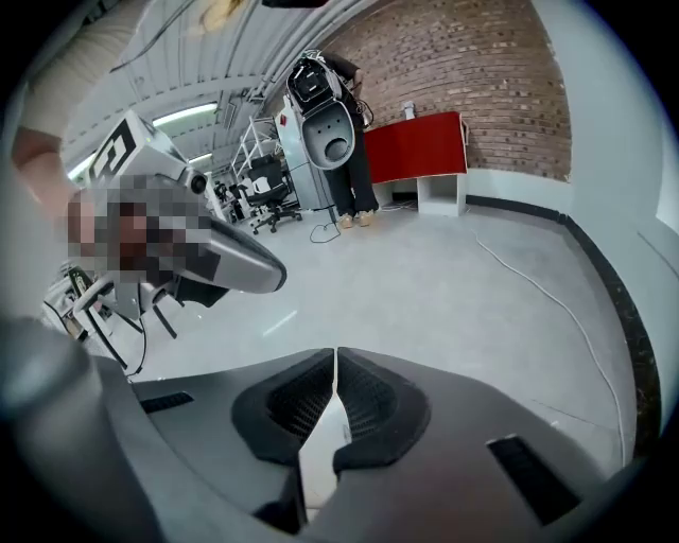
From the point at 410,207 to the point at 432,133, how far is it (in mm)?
726

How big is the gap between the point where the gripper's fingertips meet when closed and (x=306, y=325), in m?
0.444

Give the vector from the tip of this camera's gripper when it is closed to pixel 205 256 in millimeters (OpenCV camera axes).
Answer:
(-82, -60, -17)

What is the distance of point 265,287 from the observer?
0.121 meters

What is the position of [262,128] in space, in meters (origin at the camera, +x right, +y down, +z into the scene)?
(-1.479, -2.715, 2.400)

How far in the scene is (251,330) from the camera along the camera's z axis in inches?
21.06

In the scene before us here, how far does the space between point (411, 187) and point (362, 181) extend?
0.904 metres

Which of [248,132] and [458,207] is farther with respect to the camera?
[248,132]

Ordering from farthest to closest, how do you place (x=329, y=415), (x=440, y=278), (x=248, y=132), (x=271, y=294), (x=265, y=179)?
1. (x=248, y=132)
2. (x=265, y=179)
3. (x=271, y=294)
4. (x=440, y=278)
5. (x=329, y=415)

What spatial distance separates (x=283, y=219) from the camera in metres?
2.327

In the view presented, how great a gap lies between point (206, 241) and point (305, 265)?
2.623ft

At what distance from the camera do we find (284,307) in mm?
616

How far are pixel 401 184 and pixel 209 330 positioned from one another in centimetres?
211.8

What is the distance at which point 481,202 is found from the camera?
3.749 feet

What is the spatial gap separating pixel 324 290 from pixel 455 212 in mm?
1148

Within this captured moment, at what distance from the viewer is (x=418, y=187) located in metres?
1.127

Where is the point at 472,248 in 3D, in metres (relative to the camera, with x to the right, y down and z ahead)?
(0.672, -0.088, 0.657)

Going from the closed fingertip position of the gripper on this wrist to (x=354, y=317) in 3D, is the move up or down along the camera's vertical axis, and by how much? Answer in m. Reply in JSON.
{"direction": "down", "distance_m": 0.112}

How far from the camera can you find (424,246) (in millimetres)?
774

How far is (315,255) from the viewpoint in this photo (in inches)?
37.95

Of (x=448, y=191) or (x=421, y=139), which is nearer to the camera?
(x=421, y=139)

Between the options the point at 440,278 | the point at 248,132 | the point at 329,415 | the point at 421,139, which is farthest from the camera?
the point at 248,132

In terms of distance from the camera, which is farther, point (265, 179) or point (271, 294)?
point (265, 179)

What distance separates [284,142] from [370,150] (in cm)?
138.4

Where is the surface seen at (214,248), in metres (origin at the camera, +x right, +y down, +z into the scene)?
(-0.083, -0.012, 0.092)

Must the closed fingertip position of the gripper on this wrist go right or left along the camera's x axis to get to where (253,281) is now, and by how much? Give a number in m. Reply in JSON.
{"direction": "left", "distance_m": 0.057}

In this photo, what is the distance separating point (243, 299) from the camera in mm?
720
